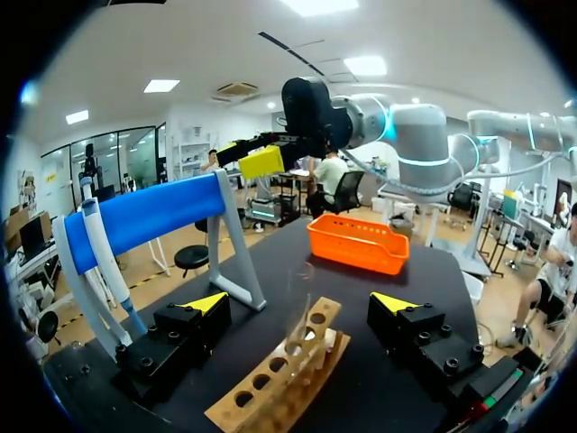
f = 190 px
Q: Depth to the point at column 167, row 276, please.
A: 156.9 cm
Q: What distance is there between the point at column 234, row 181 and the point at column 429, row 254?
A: 524.3 cm
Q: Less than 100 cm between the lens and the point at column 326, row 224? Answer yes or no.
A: yes
